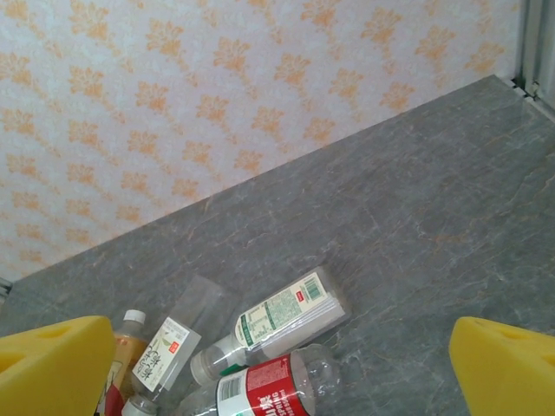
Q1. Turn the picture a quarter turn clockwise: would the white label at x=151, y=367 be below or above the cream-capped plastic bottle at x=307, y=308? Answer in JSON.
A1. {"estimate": "above"}

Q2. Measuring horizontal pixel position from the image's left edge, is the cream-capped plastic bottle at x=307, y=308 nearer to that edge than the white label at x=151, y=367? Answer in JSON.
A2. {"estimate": "no"}

